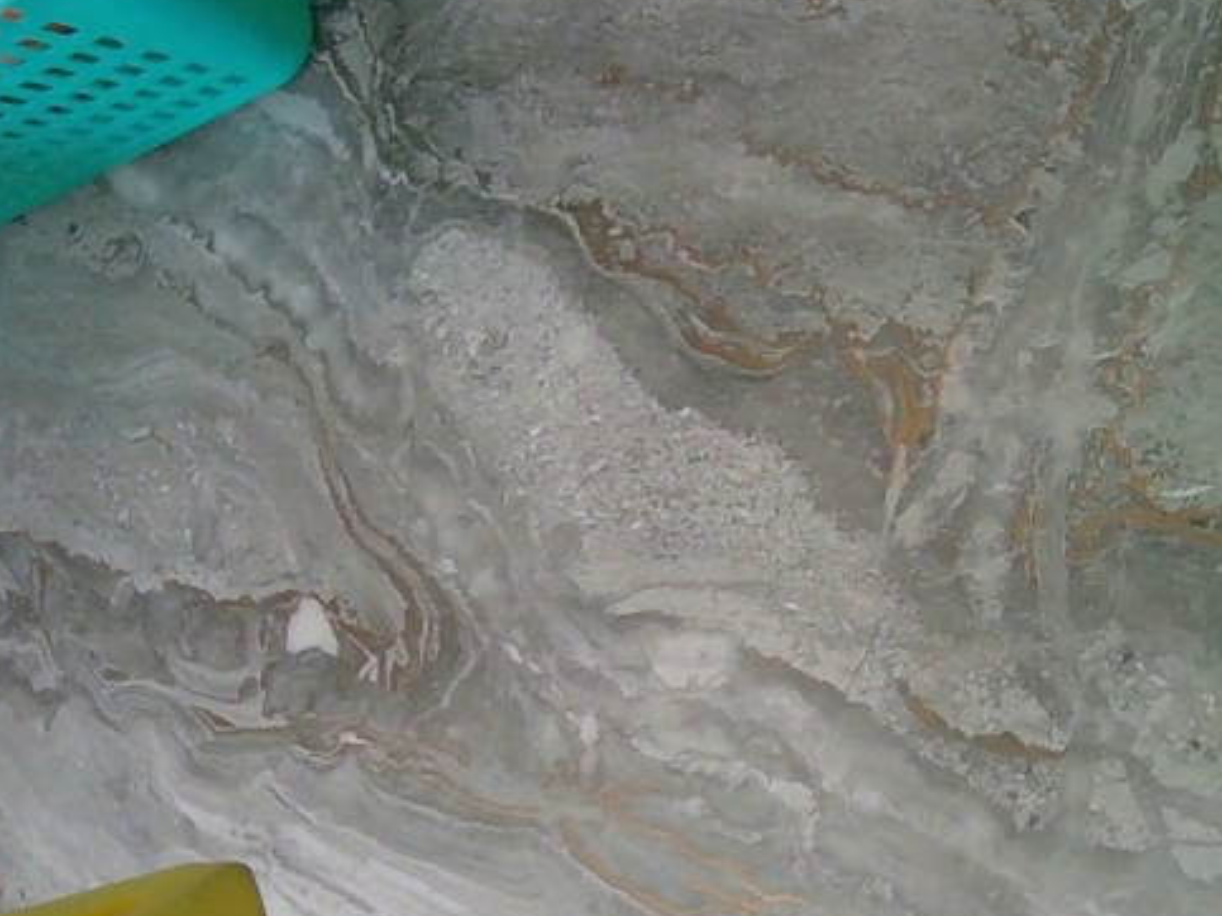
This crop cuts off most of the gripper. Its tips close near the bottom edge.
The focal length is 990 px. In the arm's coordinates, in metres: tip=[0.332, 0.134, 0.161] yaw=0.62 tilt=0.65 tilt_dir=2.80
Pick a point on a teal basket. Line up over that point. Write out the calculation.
Teal basket: pixel (92, 41)
Spot straight below the gripper: (1006, 727)
Offset right in the image ≈ -0.212 m
Offset up in the image ≈ 0.177 m
Image right, in the arm's axes = (cos(yaw), sin(yaw)) = (cos(0.62), sin(0.62)) = (0.814, 0.581)
Image up, in the arm's axes = (-sin(yaw), cos(yaw)) = (-0.581, 0.814)
Move = offset right × image right + offset up × image up = -0.212 × (0.814, 0.581) + 0.177 × (-0.581, 0.814) = (-0.275, 0.021) m
Target = tip + move = (0.332, 0.134) + (-0.275, 0.021) = (0.057, 0.155) m
Length of the move = √((-0.275)² + 0.021²) = 0.276 m
Already lined up (within 0.02 m)? 0.276 ≥ 0.02, so no
